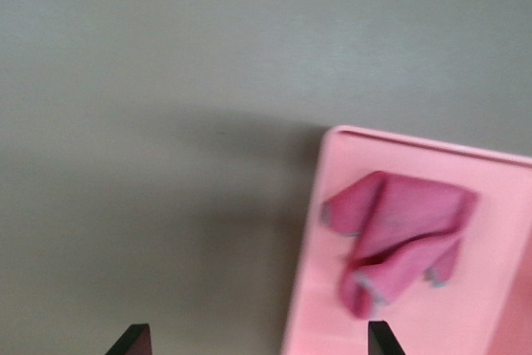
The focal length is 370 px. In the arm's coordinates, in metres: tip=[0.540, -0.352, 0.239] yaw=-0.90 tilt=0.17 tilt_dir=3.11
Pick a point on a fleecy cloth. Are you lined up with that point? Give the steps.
Fleecy cloth: at (409, 220)
Going straight down, the gripper lands at: (297, 194)
Error right in the image ≈ 0.113 m
Error up in the image ≈ -0.019 m
Image right, in the arm's axes = (cos(yaw), sin(yaw)) = (cos(-0.90), sin(-0.90)) = (0.622, -0.783)
Image up, in the arm's axes = (-sin(yaw), cos(yaw)) = (0.783, 0.622)
Move = error right × image right + error up × image up = 0.113 × (0.622, -0.783) + (-0.019) × (0.783, 0.622) = (0.055, -0.100) m
Goal = tip + move = (0.540, -0.352) + (0.055, -0.100) = (0.595, -0.452) m
Distance to move = √(0.055² + (-0.100)²) = 0.114 m
Lined up (within 0.02 m)? 0.114 ≥ 0.02, so no
